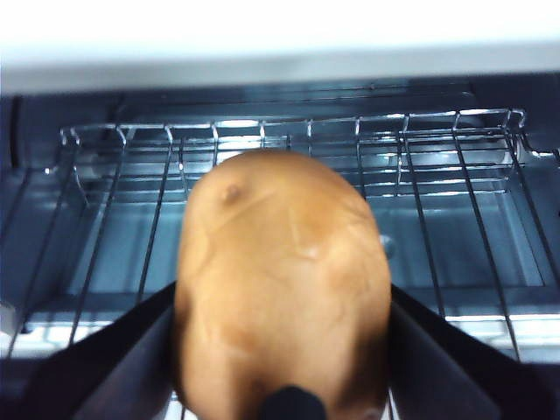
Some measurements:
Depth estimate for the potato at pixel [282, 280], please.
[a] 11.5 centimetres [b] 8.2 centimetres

b

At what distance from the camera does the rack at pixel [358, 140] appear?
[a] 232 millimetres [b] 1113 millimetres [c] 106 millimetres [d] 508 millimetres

a

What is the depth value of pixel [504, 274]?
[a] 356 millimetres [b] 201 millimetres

b

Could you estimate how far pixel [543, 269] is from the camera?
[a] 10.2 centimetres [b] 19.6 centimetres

b

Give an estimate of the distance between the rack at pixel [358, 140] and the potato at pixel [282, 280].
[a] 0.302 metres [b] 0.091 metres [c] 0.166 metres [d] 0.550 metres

c

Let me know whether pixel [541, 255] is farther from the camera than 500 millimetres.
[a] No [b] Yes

a

